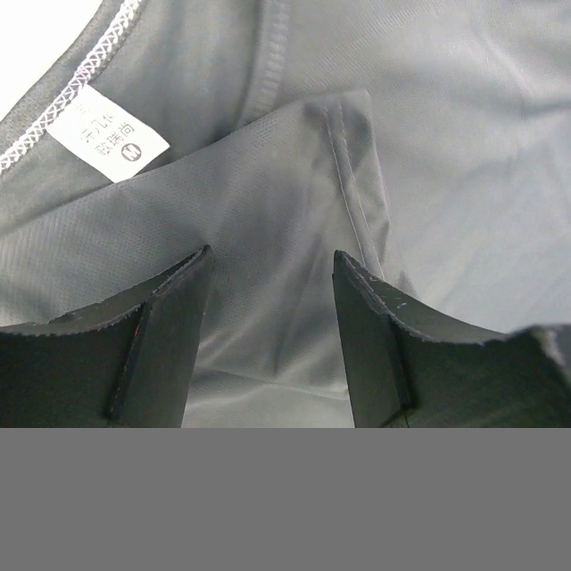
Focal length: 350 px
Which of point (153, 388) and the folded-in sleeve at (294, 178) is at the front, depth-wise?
point (153, 388)
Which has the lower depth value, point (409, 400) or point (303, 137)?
point (409, 400)
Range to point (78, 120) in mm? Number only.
117
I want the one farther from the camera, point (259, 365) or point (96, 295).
point (259, 365)
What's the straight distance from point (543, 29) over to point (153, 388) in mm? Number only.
233
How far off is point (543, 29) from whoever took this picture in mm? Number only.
176
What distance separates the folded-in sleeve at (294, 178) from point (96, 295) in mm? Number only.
93
